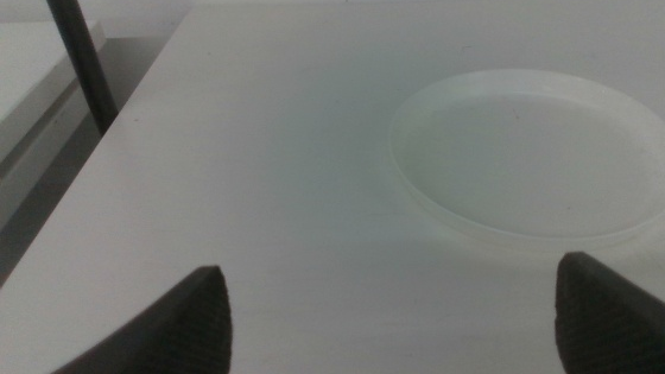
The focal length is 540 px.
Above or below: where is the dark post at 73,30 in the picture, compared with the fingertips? The dark post at 73,30 appears above the fingertips in the picture.
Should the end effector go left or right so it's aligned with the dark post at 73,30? Going by the photo, left.
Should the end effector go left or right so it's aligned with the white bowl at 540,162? Going by the photo, right.
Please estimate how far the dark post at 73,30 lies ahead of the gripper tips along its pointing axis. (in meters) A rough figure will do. Approximately 0.29 m.
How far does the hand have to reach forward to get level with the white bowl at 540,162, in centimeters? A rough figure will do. Roughly 24 cm.
